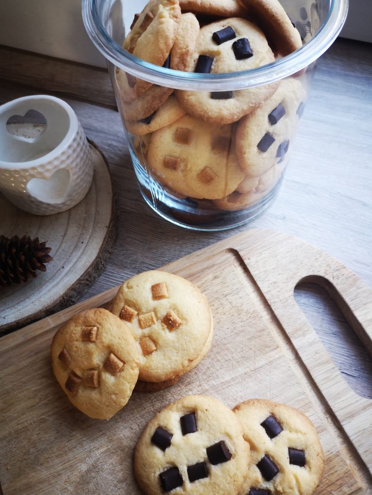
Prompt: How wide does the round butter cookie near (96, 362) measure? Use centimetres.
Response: 6.8 centimetres

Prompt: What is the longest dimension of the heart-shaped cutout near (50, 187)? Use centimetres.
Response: 3.0 centimetres

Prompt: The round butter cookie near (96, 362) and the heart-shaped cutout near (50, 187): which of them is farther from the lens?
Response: the heart-shaped cutout

